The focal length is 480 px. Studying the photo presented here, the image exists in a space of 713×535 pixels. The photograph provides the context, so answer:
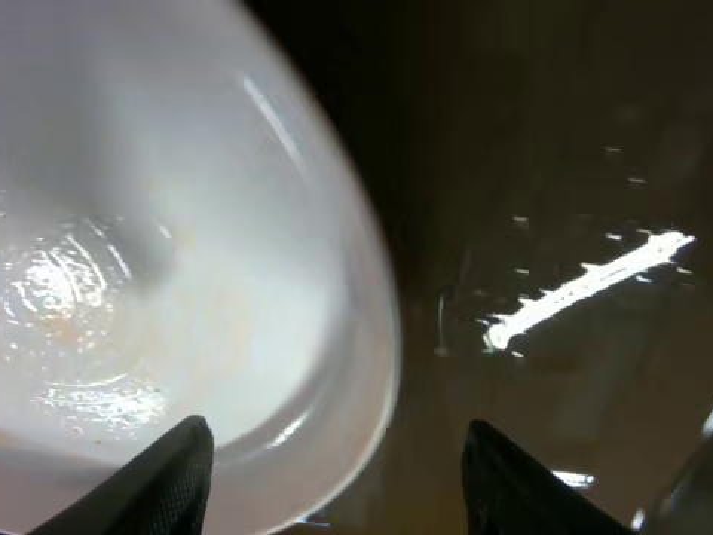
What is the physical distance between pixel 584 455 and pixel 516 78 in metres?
0.11

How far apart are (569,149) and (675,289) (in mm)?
42

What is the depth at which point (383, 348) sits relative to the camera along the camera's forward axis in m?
0.12

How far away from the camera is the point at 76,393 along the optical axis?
13.3 centimetres

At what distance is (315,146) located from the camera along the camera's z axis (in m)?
0.09

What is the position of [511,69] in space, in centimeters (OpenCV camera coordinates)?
(2.7, -3.4, 8.4)

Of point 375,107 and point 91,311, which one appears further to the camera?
point 91,311

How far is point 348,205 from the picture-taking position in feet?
0.33

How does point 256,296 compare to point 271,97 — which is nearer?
point 271,97

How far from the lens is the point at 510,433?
0.450 feet

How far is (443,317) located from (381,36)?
0.207ft

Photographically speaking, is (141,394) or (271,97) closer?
(271,97)

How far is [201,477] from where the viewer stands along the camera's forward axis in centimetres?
8.9

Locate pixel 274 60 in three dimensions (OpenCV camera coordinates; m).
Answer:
(-0.015, -0.037, 0.085)

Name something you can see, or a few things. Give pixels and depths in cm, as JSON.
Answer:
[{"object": "plate", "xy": [86, 268], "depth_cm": 11.2}]

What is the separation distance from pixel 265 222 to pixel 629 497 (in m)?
0.14

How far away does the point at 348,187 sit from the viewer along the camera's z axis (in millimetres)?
98

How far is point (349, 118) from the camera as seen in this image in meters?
0.09
